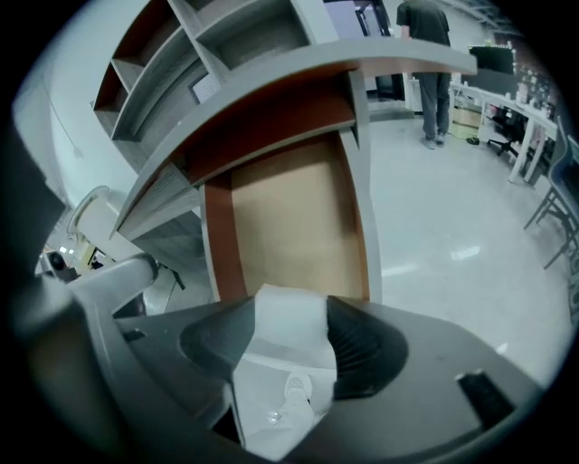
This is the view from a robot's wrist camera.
From the camera's point of view, is the spot at pixel 371,253 or the open desk drawer at 290,217 farther away? -> open desk drawer at 290,217
Judging from the image, how far is the open desk drawer at 290,217 from the spot at pixel 227,201? Answer in inches. -> 4.4
What distance separates the spot at pixel 349,194 from the camera? Answer in inches. -> 6.2
What's the camera depth reading for the spot at pixel 227,201? Answer in inches. -> 8.3
Depth of the spot at pixel 391,289 from the viewer? Answer in inches. -> 19.0
What is the depth value of the spot at pixel 234,276? Answer in inches. -> 7.8
So how far is the spot at pixel 371,253 from the spot at pixel 349,194? Answer in inches. -> 3.2
